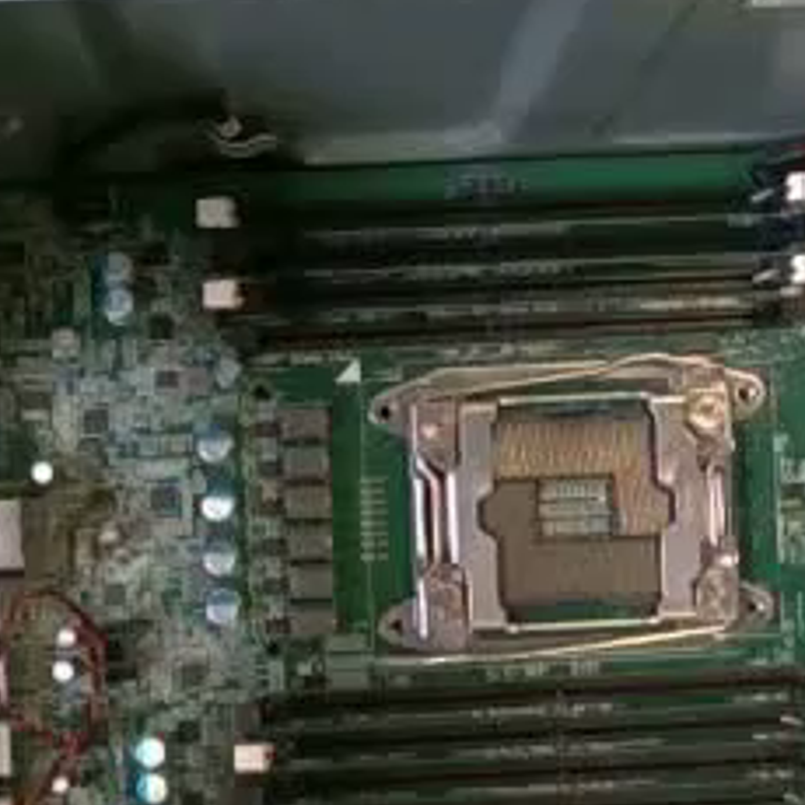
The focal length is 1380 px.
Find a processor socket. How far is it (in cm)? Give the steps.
Location: (568, 484)
Opposite edges: (413, 512), (734, 490)
Size in pixels = √((734 − 413)² + (512 − 490)²) = 322 px
Actual size ≈ 8.3 cm
Distance = focal length × actual size ÷ size in pixels = 1380 × 8.3 ÷ 322 = 35.6 cm
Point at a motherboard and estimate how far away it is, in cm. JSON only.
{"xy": [516, 537], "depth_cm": 35.7}
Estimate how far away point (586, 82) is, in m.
0.294
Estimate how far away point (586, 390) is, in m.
0.357
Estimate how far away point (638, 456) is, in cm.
35.7
